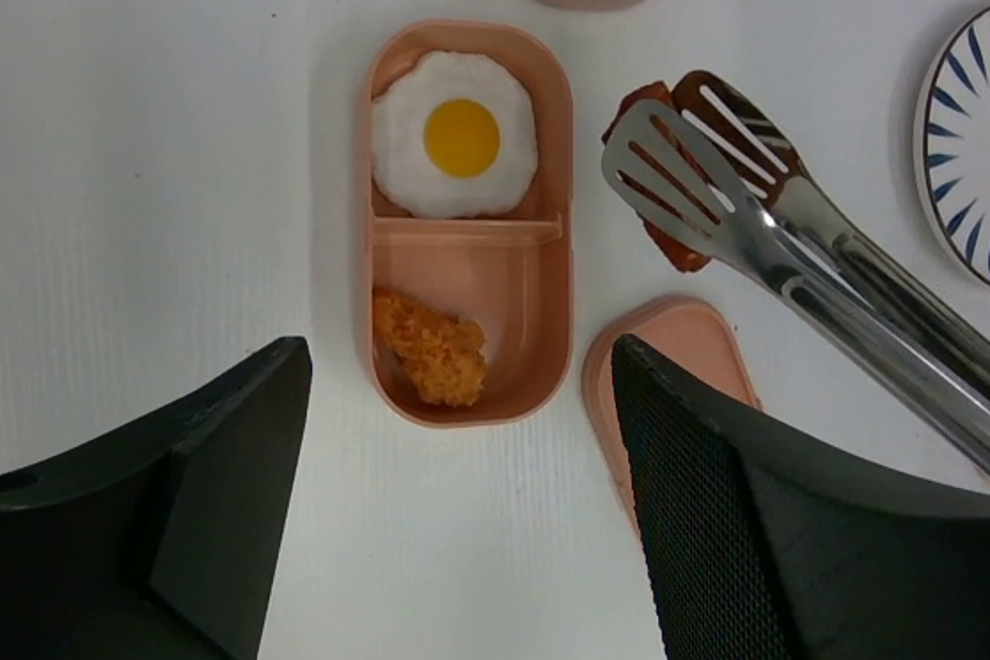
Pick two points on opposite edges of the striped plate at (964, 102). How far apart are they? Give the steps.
Actual span ≈ 15.4 cm
Opposite edges: (961, 29), (961, 261)
Span in the image = 261 - 29 = 232 px
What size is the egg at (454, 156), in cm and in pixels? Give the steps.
Actual span ≈ 8.4 cm
Opposite edges: (454, 52), (454, 217)
Span in the image = 217 - 52 = 165 px
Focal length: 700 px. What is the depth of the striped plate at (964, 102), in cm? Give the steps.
Distance from the camera = focal length × actual span / span in the image = 700 × 15.4 / 232 = 46.5 cm
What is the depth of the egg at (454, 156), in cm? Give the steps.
Distance from the camera = focal length × actual span / span in the image = 700 × 8.4 / 165 = 35.6 cm
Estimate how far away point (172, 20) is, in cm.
32.3
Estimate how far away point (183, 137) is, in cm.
32.5
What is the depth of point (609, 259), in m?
0.39
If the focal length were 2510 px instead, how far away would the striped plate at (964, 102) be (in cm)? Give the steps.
Distance from the camera = focal length × actual span / span in the image = 2510 × 15.4 / 232 = 166.6 cm
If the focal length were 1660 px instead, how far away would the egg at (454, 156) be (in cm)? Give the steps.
Distance from the camera = focal length × actual span / span in the image = 1660 × 8.4 / 165 = 84.5 cm
